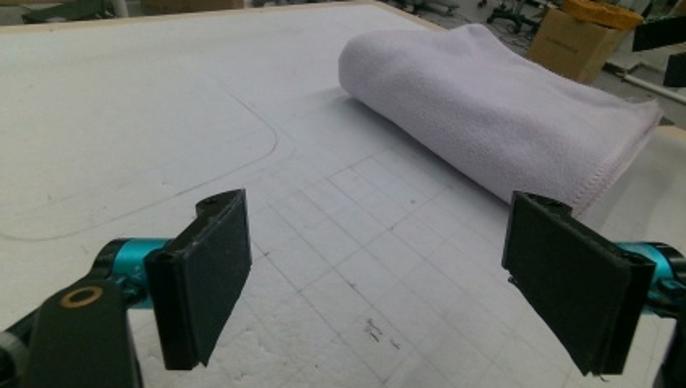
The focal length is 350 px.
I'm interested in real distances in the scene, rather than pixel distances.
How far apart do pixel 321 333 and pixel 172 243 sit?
85mm

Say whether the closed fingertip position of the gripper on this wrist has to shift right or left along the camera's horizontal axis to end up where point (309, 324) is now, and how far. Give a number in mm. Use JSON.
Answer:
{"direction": "left", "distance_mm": 23}

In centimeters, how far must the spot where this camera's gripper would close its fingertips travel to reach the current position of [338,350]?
5.6

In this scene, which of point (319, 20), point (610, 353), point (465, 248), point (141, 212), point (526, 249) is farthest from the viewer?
point (319, 20)

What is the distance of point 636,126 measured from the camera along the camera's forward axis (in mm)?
233

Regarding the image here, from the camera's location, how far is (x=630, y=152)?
20.3 centimetres

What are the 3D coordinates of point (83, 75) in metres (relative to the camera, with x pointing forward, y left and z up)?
(0.242, 0.181, 0.083)

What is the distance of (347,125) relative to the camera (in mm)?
252

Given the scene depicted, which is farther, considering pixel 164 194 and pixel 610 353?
pixel 164 194

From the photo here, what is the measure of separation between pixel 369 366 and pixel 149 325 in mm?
78

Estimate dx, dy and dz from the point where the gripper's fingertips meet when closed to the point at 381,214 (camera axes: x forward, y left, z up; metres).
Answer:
(0.077, -0.011, -0.003)

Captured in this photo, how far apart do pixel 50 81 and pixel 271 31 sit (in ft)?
0.66

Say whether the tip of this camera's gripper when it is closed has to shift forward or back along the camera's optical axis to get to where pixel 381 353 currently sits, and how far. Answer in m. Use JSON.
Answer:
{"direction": "forward", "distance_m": 0.021}

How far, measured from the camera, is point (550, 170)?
18.4 cm

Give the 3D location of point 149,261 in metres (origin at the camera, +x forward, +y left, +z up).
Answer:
(0.062, 0.034, -0.012)

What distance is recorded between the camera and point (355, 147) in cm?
23.3

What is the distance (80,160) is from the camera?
0.594ft

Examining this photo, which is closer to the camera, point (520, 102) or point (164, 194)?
point (164, 194)

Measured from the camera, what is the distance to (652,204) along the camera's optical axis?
0.25 m

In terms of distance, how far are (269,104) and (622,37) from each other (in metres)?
2.90

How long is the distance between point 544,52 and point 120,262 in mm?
2921

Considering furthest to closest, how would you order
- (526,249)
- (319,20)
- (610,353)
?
(319,20)
(526,249)
(610,353)

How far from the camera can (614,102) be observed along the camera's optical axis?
0.27 m

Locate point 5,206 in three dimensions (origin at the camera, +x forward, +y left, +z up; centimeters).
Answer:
(15.3, 14.8, -0.5)

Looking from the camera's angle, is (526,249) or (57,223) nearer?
(526,249)

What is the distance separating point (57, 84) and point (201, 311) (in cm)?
24.4

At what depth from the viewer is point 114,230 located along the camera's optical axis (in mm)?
153
